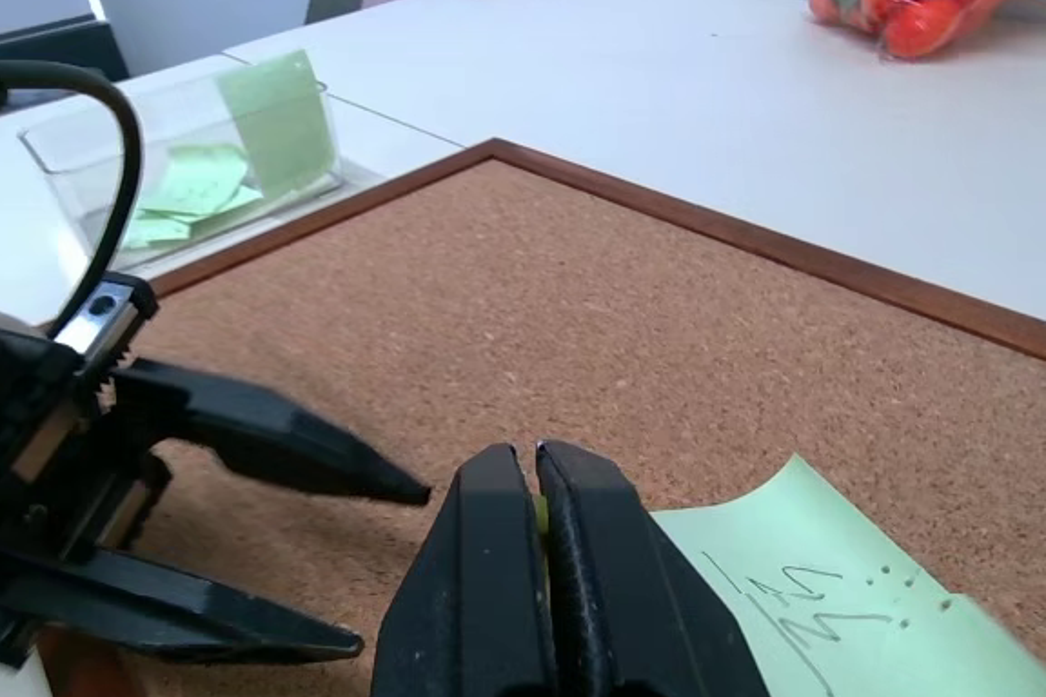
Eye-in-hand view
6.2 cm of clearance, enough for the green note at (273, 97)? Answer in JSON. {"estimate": true}
